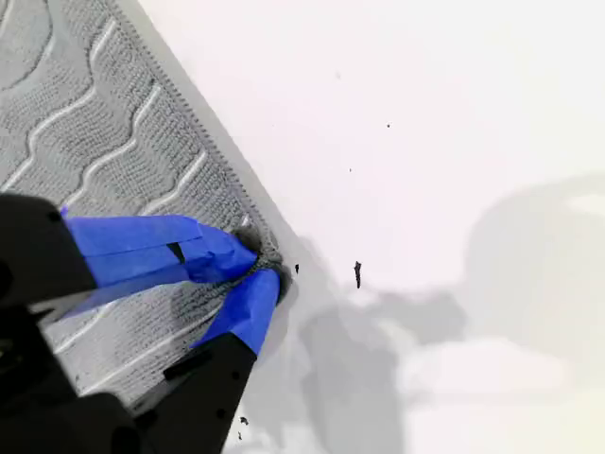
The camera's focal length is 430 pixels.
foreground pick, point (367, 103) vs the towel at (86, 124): point (367, 103)
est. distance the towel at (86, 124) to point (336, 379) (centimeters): 13.7
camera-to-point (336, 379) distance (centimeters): 15.5
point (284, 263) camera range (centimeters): 15.3
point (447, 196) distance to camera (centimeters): 12.9
